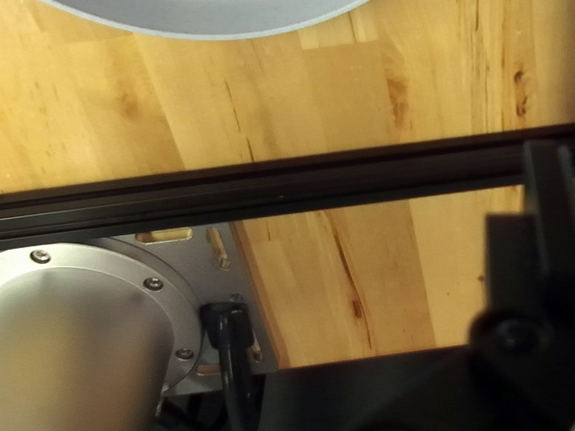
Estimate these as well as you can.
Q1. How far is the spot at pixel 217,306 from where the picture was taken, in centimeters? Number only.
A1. 48.0

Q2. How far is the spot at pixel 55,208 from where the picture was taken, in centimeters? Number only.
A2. 44.3

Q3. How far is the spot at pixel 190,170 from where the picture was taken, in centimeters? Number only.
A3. 42.9

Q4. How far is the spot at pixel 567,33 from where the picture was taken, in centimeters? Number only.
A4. 35.8

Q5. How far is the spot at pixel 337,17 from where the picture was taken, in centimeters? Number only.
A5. 36.6

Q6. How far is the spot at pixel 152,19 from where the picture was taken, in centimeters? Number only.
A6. 35.4

